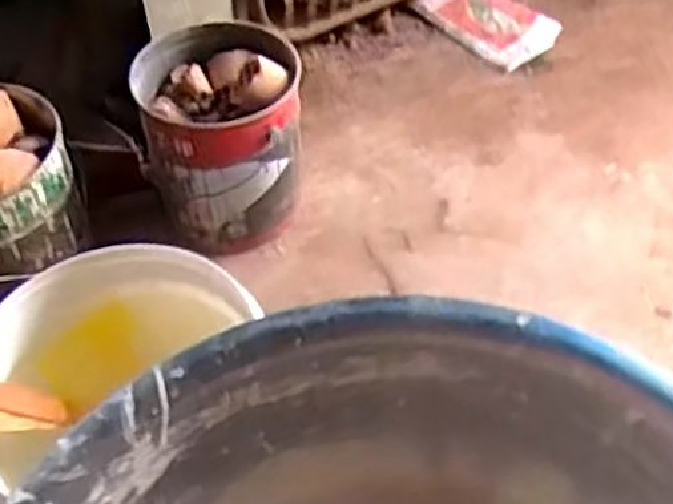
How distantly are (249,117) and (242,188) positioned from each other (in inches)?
5.86

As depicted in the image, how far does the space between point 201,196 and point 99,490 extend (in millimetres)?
1105

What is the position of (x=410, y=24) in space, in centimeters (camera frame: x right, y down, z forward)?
(17.7, -54.5, 216.1)

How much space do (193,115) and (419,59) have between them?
0.642 meters

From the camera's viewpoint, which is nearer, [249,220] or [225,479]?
[225,479]

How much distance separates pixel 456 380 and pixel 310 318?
0.123m

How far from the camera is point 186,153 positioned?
5.386ft

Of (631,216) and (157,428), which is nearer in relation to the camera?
(157,428)

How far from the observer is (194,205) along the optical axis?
171.5 centimetres

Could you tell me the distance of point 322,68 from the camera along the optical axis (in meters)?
2.130

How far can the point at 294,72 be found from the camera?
1.548 metres

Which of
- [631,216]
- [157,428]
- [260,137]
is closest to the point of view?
[157,428]

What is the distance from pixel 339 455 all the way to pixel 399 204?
3.545 feet

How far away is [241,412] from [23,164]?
1.016m

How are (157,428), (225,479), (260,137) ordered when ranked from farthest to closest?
1. (260,137)
2. (225,479)
3. (157,428)

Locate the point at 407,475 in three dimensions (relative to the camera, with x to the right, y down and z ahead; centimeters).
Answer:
(5.9, 18.4, 75.8)

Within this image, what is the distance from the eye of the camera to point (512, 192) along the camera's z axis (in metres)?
1.805

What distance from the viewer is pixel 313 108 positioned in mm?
2112

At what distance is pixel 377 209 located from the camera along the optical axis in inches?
70.69

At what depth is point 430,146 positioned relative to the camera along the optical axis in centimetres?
190.5

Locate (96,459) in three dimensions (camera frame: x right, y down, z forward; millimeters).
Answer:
(-158, 137, 615)

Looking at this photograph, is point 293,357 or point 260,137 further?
point 260,137

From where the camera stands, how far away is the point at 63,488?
0.606 metres
